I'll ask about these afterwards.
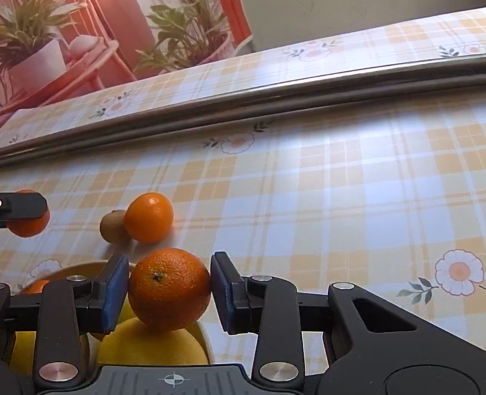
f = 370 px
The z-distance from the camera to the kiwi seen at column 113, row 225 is 10.9 inches.
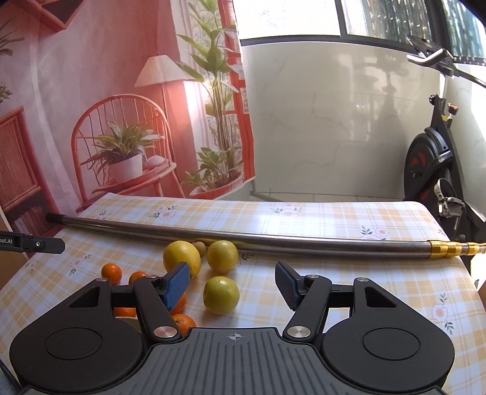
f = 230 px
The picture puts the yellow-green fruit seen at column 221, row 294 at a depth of 9.8 inches.
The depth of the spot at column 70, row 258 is 15.4 inches.
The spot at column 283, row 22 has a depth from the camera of 39.6 inches.
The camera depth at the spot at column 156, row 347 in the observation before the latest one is 6.1 inches.
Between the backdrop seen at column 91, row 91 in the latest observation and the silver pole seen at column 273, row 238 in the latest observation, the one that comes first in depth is the silver pole.
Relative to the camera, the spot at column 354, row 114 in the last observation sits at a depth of 43.0 inches.
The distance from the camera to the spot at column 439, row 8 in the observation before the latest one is 45.5 inches.
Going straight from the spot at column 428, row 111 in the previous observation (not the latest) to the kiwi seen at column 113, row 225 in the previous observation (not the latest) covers 10.7 inches.
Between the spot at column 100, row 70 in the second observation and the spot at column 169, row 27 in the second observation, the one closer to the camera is the spot at column 100, row 70 in the second observation.
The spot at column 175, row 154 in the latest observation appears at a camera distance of 36.6 inches.
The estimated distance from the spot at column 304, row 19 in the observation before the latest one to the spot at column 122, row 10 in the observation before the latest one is 28.3 inches.
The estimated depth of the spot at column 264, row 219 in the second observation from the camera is 17.1 inches.
